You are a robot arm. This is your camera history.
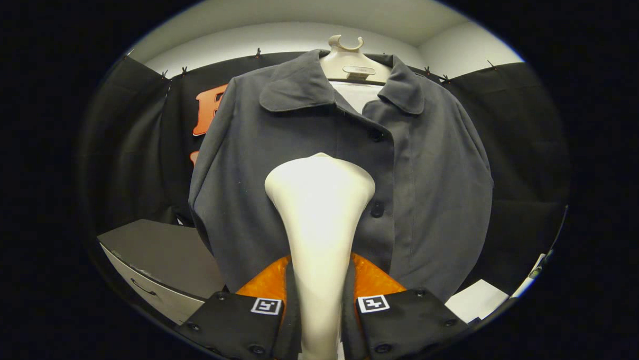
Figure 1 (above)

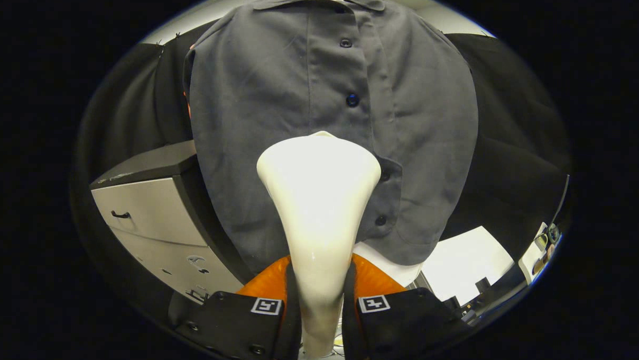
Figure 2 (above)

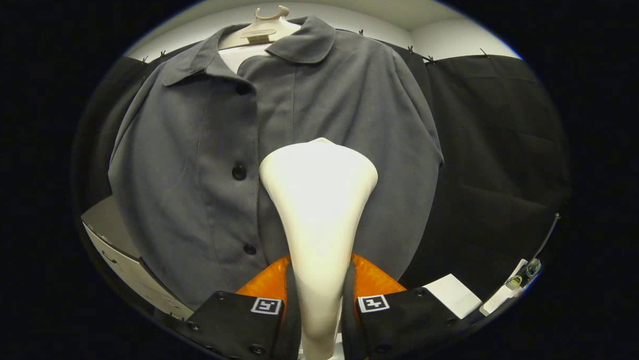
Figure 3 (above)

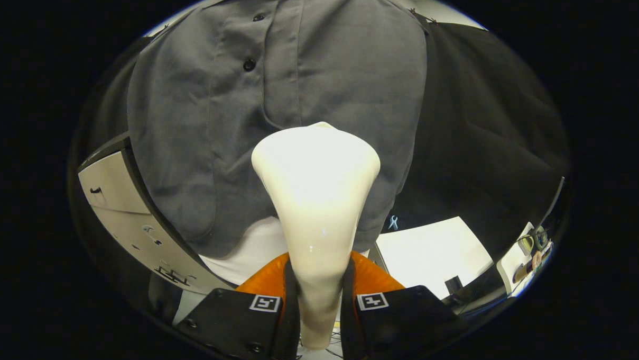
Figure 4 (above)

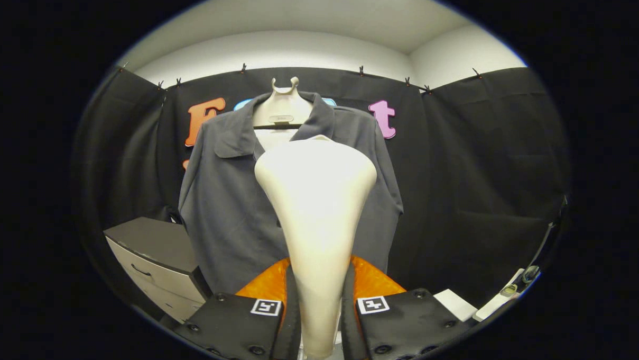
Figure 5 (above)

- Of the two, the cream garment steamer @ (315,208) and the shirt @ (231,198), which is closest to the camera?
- The cream garment steamer.
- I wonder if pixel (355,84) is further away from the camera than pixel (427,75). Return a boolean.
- false
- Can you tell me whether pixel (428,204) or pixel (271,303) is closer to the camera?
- Pixel (271,303), it seems.
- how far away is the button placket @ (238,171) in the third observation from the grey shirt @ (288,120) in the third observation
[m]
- Around 0.072 m, point to point.
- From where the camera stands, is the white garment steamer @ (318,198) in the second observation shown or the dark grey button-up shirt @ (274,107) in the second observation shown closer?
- The white garment steamer is closer.
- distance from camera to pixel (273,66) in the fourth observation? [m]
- Close to 0.130 m.
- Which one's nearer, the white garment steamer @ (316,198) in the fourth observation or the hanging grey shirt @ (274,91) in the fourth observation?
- That would be the white garment steamer.
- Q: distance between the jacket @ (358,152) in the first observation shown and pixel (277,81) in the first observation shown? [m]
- It comes to 0.160 m.
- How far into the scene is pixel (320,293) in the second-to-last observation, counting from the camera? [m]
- It's 0.093 m away.
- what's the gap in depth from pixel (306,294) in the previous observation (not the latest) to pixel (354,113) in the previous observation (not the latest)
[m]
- Pixel (354,113) in the previous observation (not the latest) is farther by 0.065 m.
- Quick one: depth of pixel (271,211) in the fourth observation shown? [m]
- 0.198 m.
